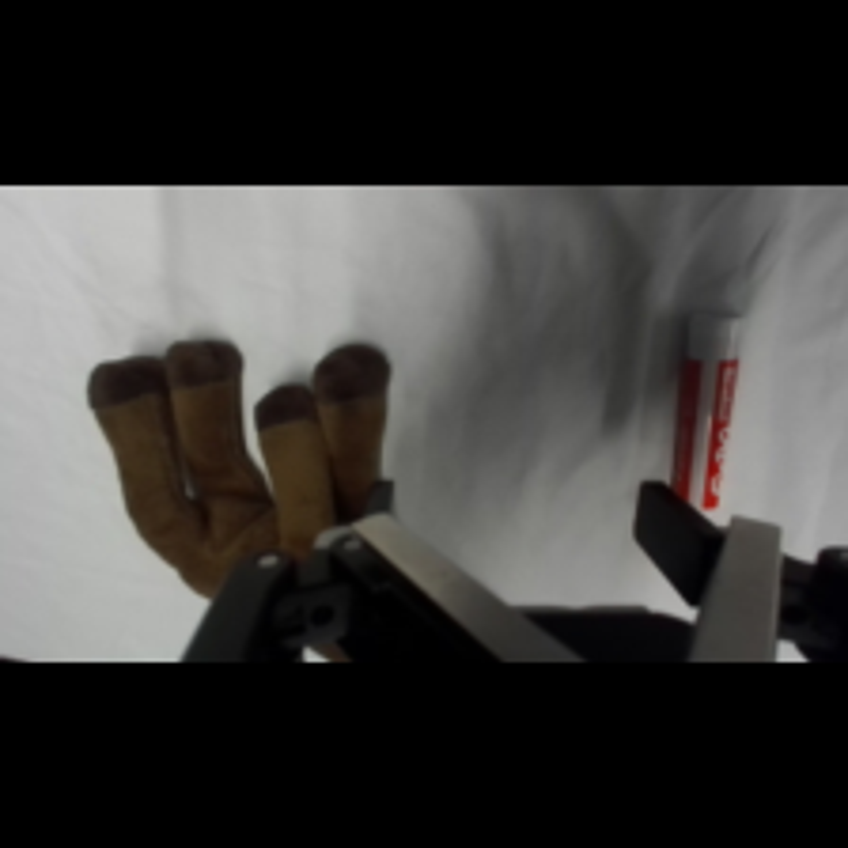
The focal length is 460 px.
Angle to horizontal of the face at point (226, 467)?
39 degrees
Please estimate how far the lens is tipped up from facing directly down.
19 degrees
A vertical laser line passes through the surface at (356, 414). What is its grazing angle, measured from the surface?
70 degrees
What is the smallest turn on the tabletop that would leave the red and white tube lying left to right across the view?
85 degrees
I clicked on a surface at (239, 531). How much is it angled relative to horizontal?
52 degrees
